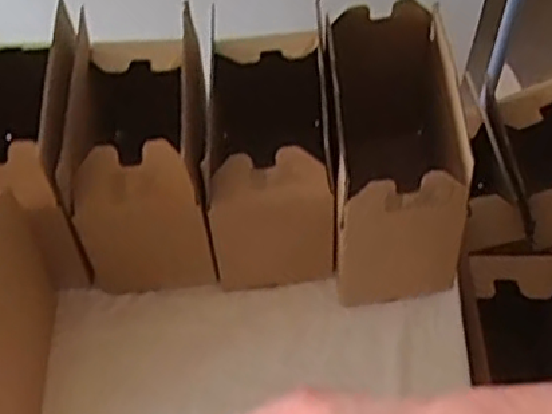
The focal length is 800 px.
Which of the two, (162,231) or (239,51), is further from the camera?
(239,51)

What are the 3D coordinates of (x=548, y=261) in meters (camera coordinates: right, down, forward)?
(0.292, 0.059, 0.861)

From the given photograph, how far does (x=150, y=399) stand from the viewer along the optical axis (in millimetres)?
698

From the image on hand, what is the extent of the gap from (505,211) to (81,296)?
48.0 centimetres

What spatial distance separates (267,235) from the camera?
696 mm

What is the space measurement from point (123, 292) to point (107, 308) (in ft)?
0.07

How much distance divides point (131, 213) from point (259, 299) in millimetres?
159

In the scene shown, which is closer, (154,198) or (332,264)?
(154,198)

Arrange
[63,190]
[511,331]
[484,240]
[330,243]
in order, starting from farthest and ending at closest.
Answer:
[484,240] > [511,331] > [330,243] > [63,190]

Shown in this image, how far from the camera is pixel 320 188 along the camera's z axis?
0.66m

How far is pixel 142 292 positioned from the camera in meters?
0.75

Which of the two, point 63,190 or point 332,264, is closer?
point 63,190

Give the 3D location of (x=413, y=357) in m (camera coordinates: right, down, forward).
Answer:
(0.125, 0.137, 0.731)

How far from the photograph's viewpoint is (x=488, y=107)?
990mm

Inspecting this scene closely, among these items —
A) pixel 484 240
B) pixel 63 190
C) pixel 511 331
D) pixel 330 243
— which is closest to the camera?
pixel 63 190

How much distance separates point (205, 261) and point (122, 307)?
0.09 metres

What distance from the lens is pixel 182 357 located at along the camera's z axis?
72.0cm

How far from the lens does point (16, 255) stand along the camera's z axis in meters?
0.63

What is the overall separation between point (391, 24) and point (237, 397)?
36.0 centimetres

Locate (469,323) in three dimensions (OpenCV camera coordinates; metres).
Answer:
(0.183, 0.110, 0.757)

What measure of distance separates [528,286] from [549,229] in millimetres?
134

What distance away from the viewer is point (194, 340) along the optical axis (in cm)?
72.8

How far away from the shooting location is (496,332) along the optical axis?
2.654 feet
